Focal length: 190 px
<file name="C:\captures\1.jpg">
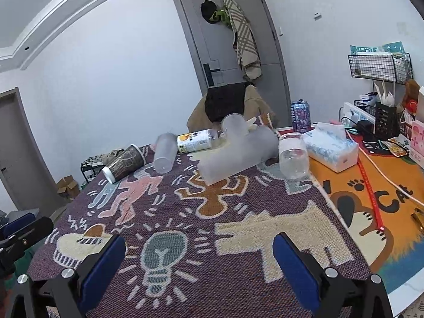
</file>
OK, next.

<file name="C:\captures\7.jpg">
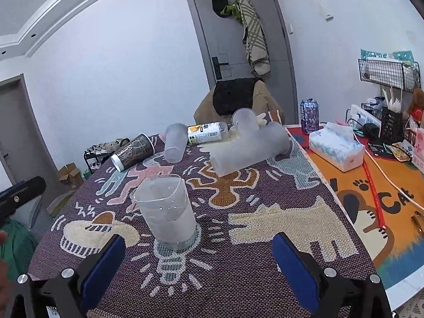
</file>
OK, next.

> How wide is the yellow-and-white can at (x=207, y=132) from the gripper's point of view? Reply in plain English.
Close to 65 millimetres.
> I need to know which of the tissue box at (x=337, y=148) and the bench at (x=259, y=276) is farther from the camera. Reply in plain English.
I'd go with the tissue box.
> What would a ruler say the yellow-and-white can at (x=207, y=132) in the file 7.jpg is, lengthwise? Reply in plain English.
My estimate is 135 millimetres.
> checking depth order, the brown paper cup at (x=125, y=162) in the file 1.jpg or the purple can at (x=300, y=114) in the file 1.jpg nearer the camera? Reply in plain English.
The purple can, I think.
